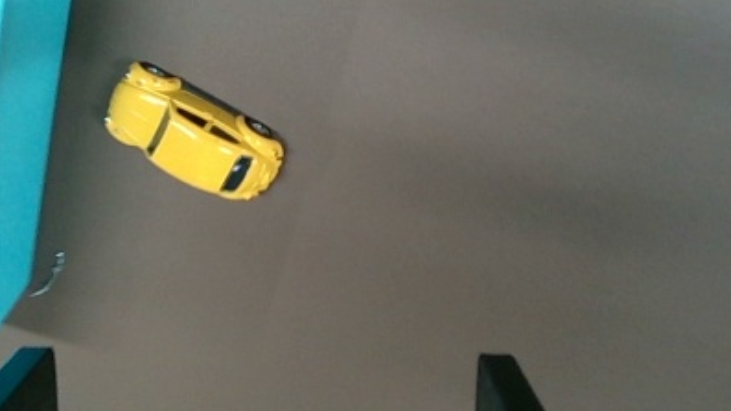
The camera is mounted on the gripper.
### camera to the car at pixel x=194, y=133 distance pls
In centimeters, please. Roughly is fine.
approximately 40 centimeters

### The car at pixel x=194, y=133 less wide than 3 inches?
yes

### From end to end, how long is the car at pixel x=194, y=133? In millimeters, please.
approximately 106 millimeters

